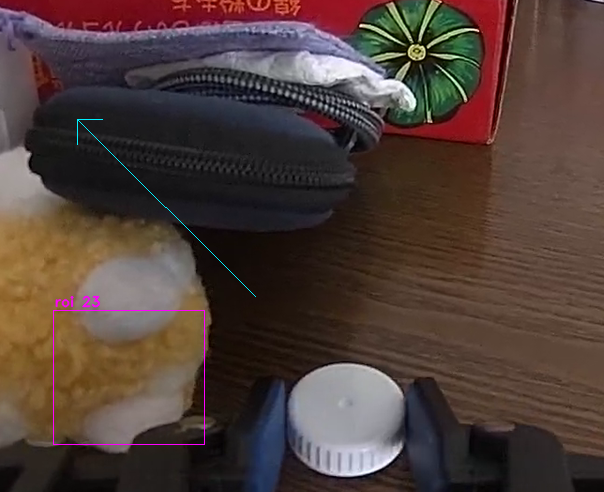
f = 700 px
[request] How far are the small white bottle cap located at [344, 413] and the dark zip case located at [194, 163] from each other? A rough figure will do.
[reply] 6 centimeters
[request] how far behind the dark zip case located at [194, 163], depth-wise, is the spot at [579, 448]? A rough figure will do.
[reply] 3 centimeters
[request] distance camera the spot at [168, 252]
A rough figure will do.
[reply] 15 centimeters
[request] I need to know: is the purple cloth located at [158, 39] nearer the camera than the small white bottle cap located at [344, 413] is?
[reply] Nope
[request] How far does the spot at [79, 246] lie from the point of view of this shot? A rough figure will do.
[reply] 14 centimeters
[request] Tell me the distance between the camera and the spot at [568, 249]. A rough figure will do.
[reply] 24 centimeters
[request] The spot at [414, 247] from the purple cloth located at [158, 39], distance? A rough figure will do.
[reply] 11 centimeters
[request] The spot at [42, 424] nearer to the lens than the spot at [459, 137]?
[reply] Yep
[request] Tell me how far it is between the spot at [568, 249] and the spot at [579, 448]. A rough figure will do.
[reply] 9 centimeters
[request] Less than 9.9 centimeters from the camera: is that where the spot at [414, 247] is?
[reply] Nope
